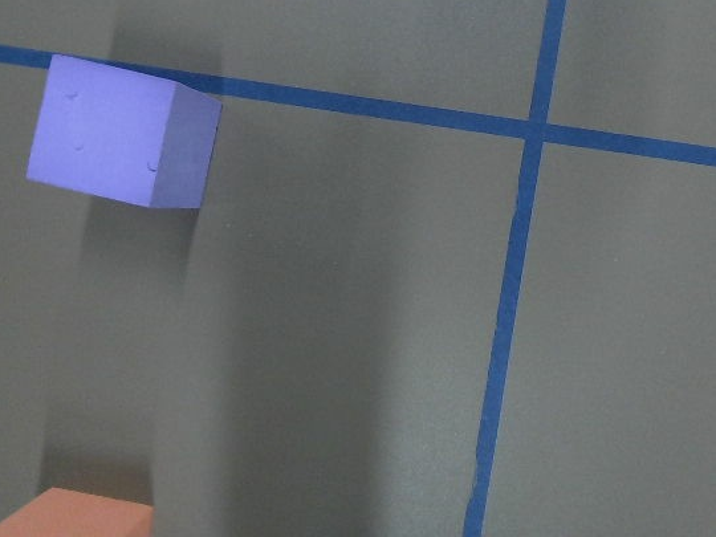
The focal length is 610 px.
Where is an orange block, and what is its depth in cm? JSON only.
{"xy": [57, 513], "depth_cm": 32.3}
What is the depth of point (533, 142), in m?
0.336
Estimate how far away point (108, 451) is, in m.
0.345
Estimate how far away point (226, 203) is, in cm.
34.2
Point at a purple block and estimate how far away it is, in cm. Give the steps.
Pixel: (125, 135)
Edge pixels: (111, 197), (139, 73)
Size in pixels = √((139 − 111)² + (197 − 73)²) = 127 px
Physical size ≈ 5.9 cm
Depth = focal length × physical size ÷ size in pixels = 610 × 5.9 ÷ 127 = 28.3 cm
